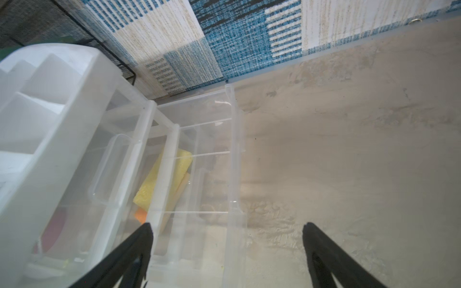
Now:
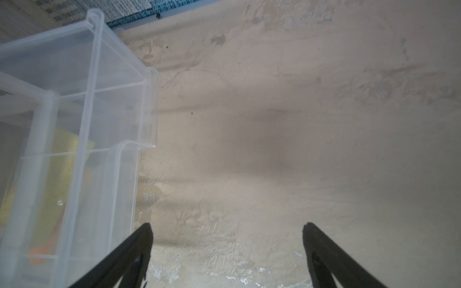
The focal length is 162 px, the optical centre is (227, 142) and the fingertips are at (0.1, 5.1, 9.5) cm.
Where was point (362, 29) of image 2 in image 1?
[373, 83]
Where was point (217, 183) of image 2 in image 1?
[276, 183]
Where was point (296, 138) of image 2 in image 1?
[332, 152]
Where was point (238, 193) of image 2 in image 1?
[293, 190]
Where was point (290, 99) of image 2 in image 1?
[326, 127]
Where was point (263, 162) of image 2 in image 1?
[309, 168]
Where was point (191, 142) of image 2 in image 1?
[256, 156]
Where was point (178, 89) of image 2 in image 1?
[245, 124]
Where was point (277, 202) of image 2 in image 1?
[323, 195]
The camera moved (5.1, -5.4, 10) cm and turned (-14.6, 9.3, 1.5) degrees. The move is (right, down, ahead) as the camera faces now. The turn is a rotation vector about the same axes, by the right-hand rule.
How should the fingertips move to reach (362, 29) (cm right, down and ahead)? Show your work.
In image 1: (373, 83)
Lens distortion: small
Corrected for the turn = (373, 83) rotated by (14.6, -9.3, -1.5) degrees = (344, 38)
Shift in x = 344 - 362 = -18 px
Pixels from centre = 344 - 227 = 117 px
Depth = (focal length × move right - pixels from centre × move ahead) / shift = (162 × 5.1 - 117 × 10) / (-18) = (826.2 - 1170) / (-18) = -343.8 / (-18) = 19.1 cm
Right of the camera ≈ 15.9 cm
Down from the camera ≈ -12.5 cm
Offset = (right, down, depth) - fingertips = (15.9, -12.5, 19.1) - (0.1, 5.1, 9.5) = (15.8, -17.6, 9.6) cm
If I closed now, would that point be between the fingertips? no
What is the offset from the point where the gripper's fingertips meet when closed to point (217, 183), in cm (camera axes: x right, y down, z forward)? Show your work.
In image 1: (276, 183)
Lens distortion: small
Corrected for the turn = (276, 183) rotated by (14.6, -9.3, -1.5) degrees = (248, 139)
Shift in y = 139 - 183 = -44 px
Pixels from centre = 139 - 142 = -3 px
Depth = (focal length × move down - pixels from centre × move ahead) / shift = (162 × (-5.4) - (-3) × 10) / (-44) = (-874.8 - (-30)) / (-44) = -844.8 / (-44) = 19.2 cm
Right of the camera ≈ -1.3 cm
Down from the camera ≈ 4.5 cm
Offset = (right, down, depth) - fingertips = (-1.3, 4.5, 19.2) - (0.1, 5.1, 9.5) = (-1.4, -0.6, 9.7) cm
If I closed now, would that point be between the fingertips? no
